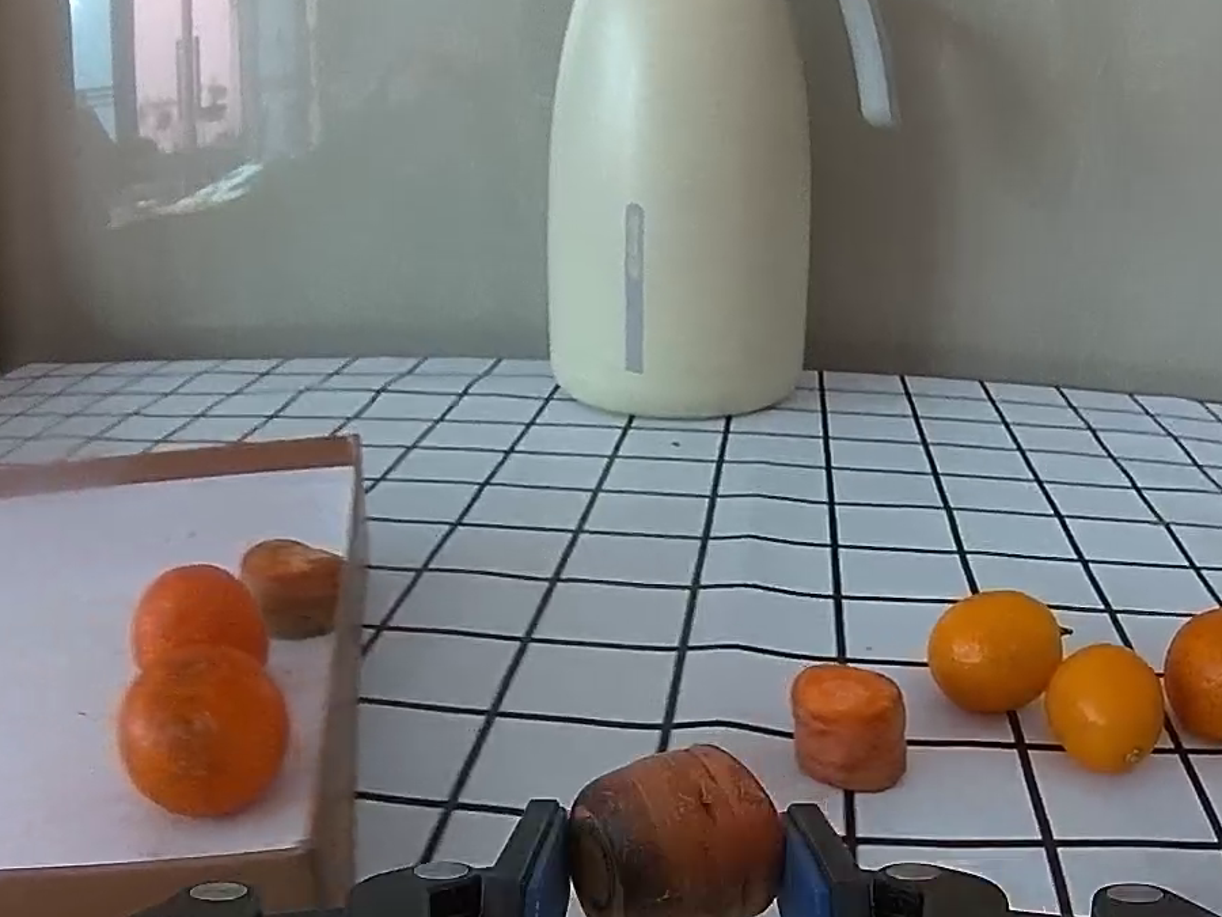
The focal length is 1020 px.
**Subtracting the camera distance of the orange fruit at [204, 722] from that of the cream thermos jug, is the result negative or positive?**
Positive

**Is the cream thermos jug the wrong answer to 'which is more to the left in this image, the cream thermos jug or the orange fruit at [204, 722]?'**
Yes

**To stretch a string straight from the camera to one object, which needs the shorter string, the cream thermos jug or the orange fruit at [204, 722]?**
The orange fruit

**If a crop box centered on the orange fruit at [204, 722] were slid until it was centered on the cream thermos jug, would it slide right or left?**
Right

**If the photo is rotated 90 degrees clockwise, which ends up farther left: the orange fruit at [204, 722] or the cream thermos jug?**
The orange fruit

